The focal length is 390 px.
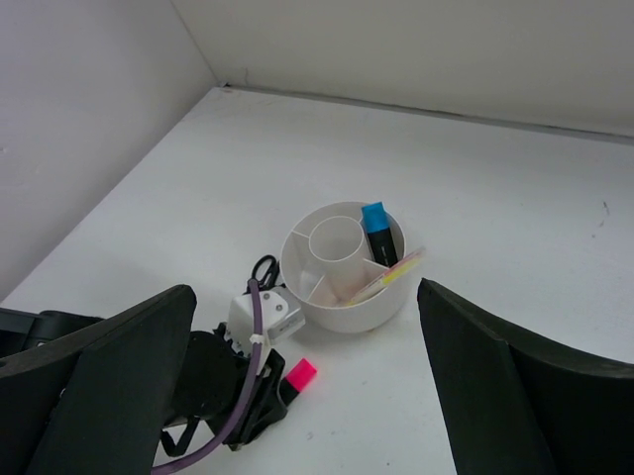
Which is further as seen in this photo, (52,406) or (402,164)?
(402,164)

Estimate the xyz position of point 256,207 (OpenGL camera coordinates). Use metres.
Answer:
(-0.106, 0.056, -0.664)

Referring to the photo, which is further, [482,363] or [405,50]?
[405,50]

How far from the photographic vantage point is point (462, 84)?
0.626m

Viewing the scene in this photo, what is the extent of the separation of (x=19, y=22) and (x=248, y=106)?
0.408 meters

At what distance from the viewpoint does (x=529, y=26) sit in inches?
19.94

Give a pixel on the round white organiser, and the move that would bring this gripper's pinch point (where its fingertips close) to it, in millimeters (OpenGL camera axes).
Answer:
(341, 315), offset (29, -62, -273)

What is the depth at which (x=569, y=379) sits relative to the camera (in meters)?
0.059

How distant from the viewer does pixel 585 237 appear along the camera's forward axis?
18.81 inches

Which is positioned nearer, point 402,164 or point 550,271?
point 550,271

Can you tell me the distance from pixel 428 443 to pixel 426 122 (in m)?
0.501

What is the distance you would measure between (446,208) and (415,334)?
19.5 cm

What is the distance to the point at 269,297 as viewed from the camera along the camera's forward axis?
1.186 ft

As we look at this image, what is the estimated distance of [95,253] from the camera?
70.8 centimetres

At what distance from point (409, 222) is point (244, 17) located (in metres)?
0.535

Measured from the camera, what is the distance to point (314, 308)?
0.424 meters

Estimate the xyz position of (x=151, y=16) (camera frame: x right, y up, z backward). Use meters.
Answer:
(-0.353, 0.472, -0.814)

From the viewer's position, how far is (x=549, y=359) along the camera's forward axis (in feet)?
0.236

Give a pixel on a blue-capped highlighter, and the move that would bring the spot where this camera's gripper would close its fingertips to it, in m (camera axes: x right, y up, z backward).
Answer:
(376, 229), offset (0.073, 0.032, -0.307)
